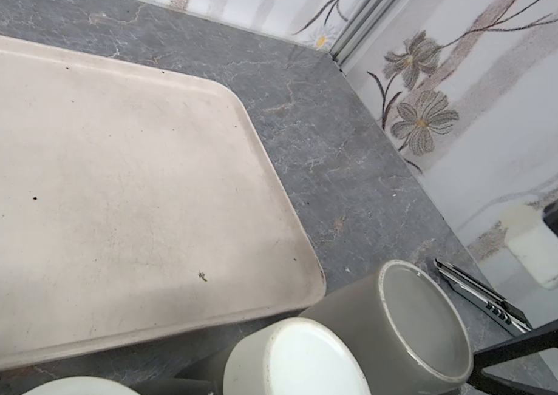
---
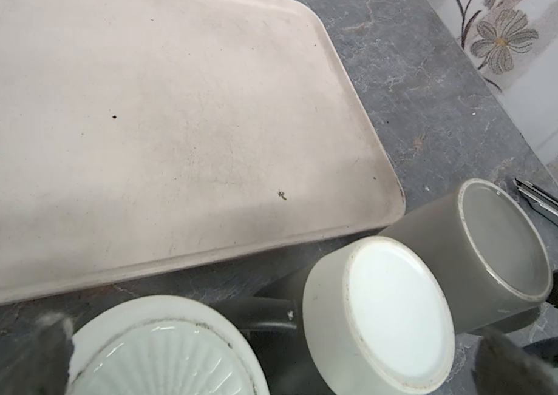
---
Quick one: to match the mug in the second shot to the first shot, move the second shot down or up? Down.
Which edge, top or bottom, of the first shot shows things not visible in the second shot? Top.
